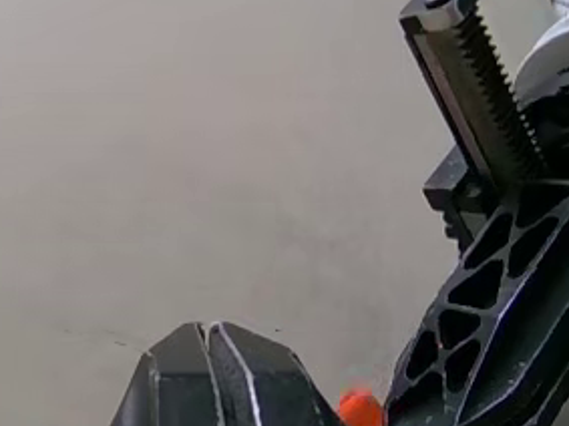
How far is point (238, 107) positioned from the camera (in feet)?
0.868

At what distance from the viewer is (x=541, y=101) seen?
0.647ft

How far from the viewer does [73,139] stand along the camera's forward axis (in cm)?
21.0

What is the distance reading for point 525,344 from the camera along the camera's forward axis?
6.39 inches

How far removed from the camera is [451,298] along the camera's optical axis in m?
0.176

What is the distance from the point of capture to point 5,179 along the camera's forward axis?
0.608ft

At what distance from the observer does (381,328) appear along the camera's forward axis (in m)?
0.200

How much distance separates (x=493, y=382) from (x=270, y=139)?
12.0 cm

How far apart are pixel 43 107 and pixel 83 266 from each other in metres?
0.062

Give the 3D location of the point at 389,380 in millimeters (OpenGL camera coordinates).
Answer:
(23, -38, -183)

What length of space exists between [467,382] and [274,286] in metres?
0.055

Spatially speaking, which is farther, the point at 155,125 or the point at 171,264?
the point at 155,125

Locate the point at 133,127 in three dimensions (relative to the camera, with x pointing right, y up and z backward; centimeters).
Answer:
(-4.3, 2.5, -22.8)

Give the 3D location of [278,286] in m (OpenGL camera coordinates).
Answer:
(-0.002, -0.018, -0.198)

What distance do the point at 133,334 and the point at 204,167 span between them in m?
0.073

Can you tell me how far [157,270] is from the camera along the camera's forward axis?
185mm

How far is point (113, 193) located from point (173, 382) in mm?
132

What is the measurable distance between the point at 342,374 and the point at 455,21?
76 mm

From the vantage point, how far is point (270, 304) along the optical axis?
0.626 ft
